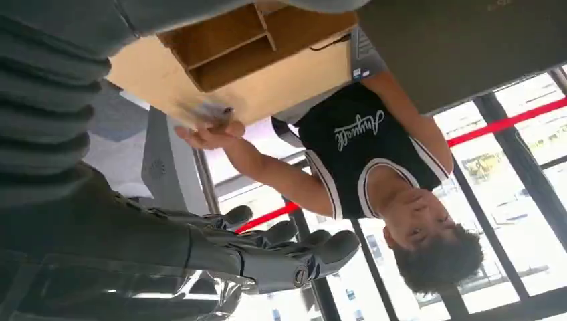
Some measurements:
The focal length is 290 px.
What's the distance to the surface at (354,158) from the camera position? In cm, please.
81.9 centimetres.
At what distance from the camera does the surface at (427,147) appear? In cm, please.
77.0 centimetres.
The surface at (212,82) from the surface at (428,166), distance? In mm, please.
656 millimetres.
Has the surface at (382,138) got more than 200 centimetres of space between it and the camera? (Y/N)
N.
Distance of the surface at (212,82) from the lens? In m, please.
0.328 metres.
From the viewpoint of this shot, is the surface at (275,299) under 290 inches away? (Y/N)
Y.
